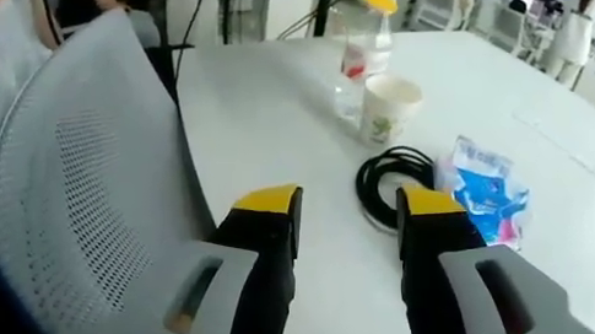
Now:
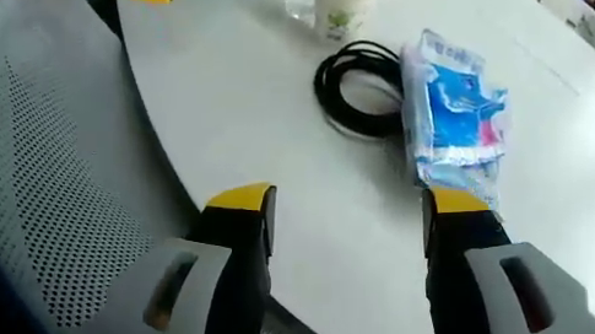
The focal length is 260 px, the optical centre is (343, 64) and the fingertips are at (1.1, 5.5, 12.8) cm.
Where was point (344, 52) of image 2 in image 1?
[385, 155]
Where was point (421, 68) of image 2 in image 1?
[451, 177]
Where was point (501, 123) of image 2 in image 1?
[521, 220]
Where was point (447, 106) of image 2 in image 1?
[470, 210]
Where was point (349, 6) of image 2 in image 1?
[392, 115]
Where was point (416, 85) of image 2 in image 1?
[445, 190]
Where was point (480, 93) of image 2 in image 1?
[504, 194]
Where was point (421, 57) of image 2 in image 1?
[452, 165]
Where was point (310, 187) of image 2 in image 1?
[341, 269]
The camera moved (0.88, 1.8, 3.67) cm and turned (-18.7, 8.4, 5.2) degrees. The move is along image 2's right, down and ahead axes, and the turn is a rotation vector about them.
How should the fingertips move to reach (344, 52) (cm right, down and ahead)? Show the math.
In image 1: (385, 155)
Lens distortion: too large to triangulate
Depth ≈ 28.4 cm
Right of the camera = (x - centre x) × depth / focal length = (344 - 343) × 28.4 / 260 = 0.1 cm
Down from the camera = (y - centre y) × depth / focal length = (52 - 64) × 28.4 / 260 = -1.3 cm
Offset = (right, down, depth) - fingertips = (0.1, -1.3, 28.4) - (1.1, 5.5, 12.8) = (-1.0, -6.8, 15.6) cm
Between the fingers? no
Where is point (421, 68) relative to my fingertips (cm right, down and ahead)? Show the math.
In image 1: (451, 177)
Lens distortion: too large to triangulate
Depth ≈ 19.2 cm
Right of the camera = (x - centre x) × depth / focal length = (421 - 343) × 19.2 / 260 = 5.8 cm
Down from the camera = (y - centre y) × depth / focal length = (68 - 64) × 19.2 / 260 = 0.3 cm
Offset = (right, down, depth) - fingertips = (5.8, 0.3, 19.2) - (1.1, 5.5, 12.8) = (4.7, -5.2, 6.4) cm
Between the fingers? no
